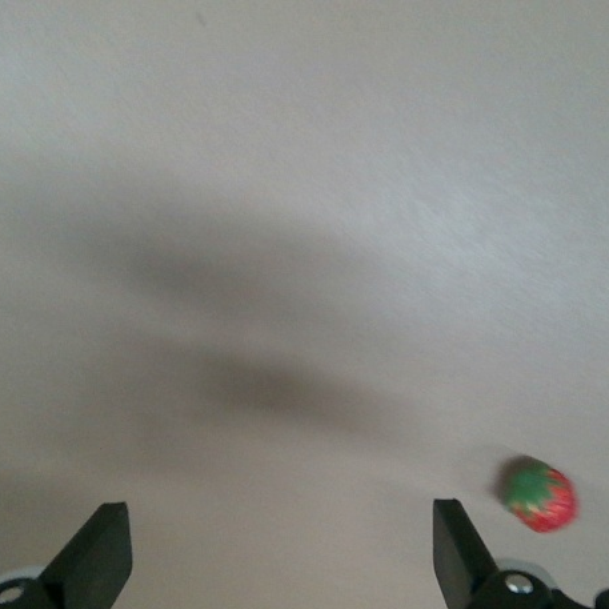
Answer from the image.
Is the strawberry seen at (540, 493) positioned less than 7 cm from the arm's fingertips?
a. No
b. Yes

a. No

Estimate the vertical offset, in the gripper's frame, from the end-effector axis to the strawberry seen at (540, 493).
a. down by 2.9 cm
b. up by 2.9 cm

a. down by 2.9 cm

